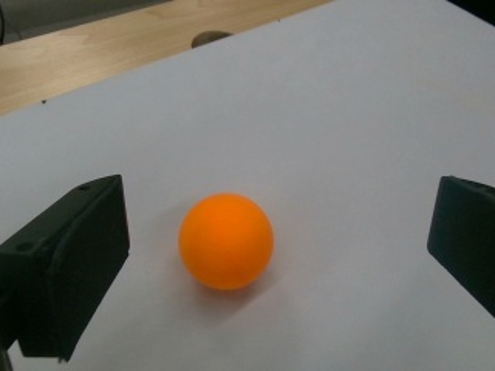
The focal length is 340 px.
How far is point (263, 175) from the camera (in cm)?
19.2
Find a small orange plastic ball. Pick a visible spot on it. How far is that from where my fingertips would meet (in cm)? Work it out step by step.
Where the fingertips would meet: at (272, 191), depth ≈ 11.2 cm
Small orange plastic ball: at (225, 240), depth ≈ 13.1 cm
Forward = object depth - fingertip depth = 13.1 - 11.2 = 1.9 cm
Right of the fingertips ≈ -1.7 cm
Down from the fingertips ≈ 1.9 cm
Total distance = sqrt(forward^2 + right^2 + down^2) = sqrt(1.9^2 + (-1.7)^2 + 1.9^2) = 3.2 cm
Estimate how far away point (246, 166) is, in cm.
19.5
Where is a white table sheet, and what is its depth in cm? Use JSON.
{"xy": [348, 116], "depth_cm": 23.0}
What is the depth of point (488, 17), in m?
0.379
